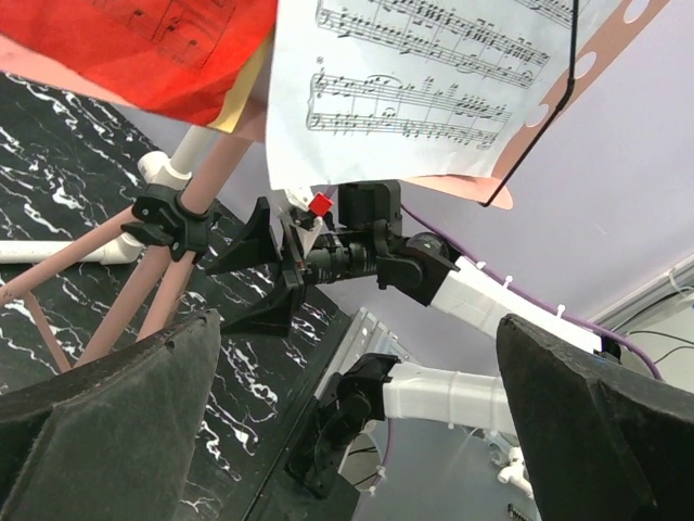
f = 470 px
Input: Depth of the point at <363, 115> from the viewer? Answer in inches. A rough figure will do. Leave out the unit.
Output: 9
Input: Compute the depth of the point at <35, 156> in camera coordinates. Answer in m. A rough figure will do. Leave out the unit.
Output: 0.67
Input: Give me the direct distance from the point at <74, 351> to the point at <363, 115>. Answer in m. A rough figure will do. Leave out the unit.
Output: 0.47
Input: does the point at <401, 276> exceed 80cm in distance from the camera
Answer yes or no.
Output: No.
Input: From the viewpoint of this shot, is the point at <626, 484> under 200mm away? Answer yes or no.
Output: Yes.
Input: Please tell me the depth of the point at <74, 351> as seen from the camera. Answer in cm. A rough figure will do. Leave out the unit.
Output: 53
